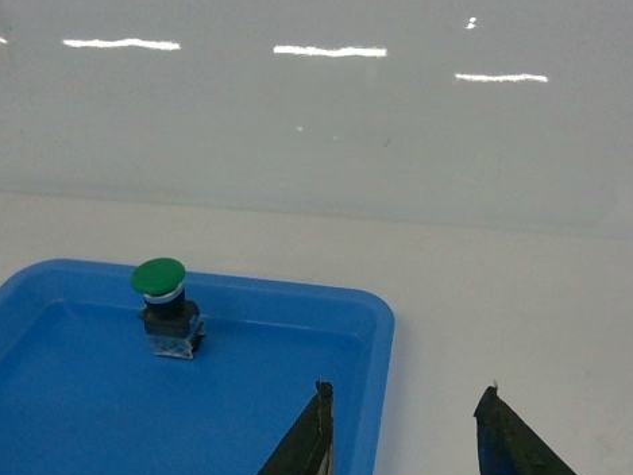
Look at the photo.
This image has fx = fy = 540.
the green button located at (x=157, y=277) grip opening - 1.4 in.
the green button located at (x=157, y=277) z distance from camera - 14.9 in.
